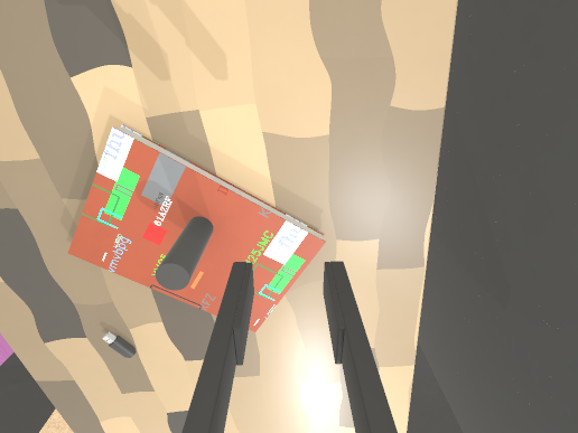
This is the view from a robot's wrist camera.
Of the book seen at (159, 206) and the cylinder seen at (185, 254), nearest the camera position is the cylinder.
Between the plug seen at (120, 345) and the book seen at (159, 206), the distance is 9 inches.
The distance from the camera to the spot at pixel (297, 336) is 15 inches.
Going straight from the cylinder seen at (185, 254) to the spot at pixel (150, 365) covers 11 inches.
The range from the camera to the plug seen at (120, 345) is 15 inches.
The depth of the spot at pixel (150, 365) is 16 inches.
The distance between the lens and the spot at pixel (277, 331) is 15 inches.
